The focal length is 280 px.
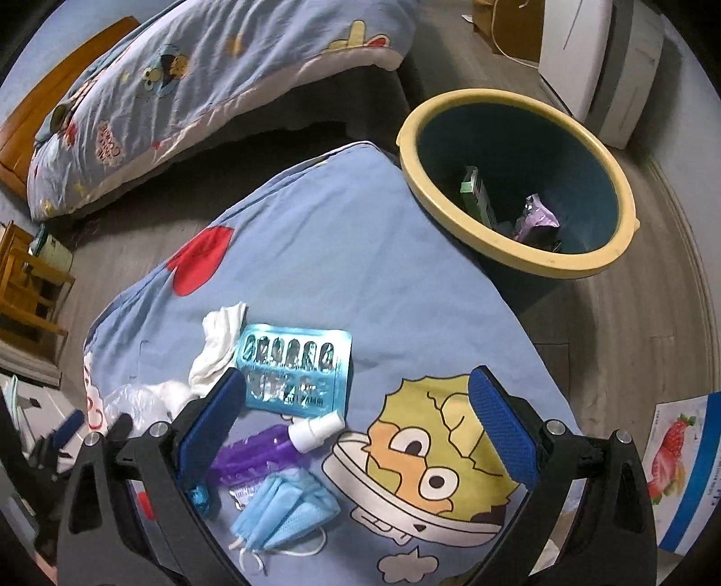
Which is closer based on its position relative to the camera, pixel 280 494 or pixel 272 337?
pixel 280 494

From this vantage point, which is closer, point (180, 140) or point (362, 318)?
point (362, 318)

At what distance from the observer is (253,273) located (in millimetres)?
248

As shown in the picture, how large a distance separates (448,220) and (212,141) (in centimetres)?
57.3

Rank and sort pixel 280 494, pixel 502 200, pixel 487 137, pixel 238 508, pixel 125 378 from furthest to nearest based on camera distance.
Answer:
pixel 502 200, pixel 487 137, pixel 125 378, pixel 238 508, pixel 280 494

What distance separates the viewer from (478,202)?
336 millimetres

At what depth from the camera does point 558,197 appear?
1.005 feet

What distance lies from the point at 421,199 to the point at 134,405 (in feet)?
0.995

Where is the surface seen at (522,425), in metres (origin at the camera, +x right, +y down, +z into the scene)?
(0.051, 0.040, 0.067)

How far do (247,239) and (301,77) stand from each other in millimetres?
229

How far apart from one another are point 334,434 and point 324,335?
76mm

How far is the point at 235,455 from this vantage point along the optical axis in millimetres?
167

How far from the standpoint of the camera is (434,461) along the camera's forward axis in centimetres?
16.3

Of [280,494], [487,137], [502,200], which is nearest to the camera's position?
[280,494]

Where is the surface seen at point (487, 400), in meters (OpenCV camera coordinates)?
(0.050, 0.040, 0.092)

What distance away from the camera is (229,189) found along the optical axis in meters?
0.656

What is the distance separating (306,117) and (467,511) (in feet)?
1.929

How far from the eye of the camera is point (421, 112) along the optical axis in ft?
0.815

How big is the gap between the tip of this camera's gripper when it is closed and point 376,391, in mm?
70

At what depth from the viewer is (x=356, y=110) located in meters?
0.398

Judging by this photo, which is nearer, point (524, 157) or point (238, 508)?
point (238, 508)

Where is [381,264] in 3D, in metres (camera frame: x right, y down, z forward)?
(0.020, -0.025, 0.222)

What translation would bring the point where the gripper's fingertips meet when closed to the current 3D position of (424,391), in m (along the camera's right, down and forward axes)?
(0.046, 0.031, 0.053)

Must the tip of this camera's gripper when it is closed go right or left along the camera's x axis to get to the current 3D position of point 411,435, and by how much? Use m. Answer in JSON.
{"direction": "right", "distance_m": 0.037}

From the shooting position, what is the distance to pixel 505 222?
428mm

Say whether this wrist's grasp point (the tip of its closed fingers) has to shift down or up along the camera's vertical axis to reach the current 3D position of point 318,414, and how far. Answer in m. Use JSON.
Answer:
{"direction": "down", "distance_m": 0.050}

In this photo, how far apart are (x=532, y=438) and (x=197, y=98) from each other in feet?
2.032
